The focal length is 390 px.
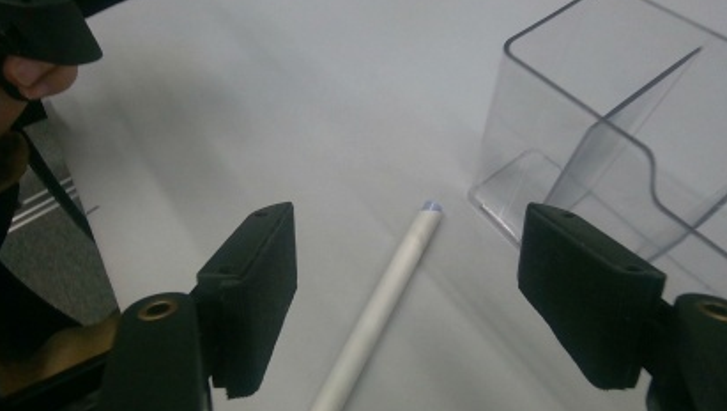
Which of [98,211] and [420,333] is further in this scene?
[98,211]

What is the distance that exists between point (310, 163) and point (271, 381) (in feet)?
0.417

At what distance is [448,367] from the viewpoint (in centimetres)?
17.8

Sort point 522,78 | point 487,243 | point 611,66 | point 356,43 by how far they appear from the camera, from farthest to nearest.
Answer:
point 356,43 → point 487,243 → point 611,66 → point 522,78

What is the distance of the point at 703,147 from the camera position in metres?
0.230

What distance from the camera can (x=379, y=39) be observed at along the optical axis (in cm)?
30.2

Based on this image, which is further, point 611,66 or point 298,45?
point 298,45

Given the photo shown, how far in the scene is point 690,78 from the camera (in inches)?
5.64

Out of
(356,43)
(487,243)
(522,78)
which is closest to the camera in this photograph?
(522,78)

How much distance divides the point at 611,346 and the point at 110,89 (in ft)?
1.140

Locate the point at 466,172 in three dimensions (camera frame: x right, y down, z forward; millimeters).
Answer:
(62, -20, 233)

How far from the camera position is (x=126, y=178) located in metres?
0.249

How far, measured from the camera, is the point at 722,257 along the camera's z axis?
0.109 meters

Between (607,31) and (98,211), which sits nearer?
(607,31)

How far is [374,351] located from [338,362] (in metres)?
0.018

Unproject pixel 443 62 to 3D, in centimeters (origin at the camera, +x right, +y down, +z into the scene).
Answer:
(5.9, -10.6, 28.4)

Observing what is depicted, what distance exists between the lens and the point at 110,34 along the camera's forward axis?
0.328 metres

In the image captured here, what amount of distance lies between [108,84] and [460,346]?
1.030ft

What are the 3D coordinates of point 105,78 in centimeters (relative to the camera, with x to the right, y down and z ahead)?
(-20.3, -9.9, 30.1)

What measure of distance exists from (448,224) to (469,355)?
7.0 cm

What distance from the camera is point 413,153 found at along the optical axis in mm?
243

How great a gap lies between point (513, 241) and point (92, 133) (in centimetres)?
29.0

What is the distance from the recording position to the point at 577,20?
15.1 cm
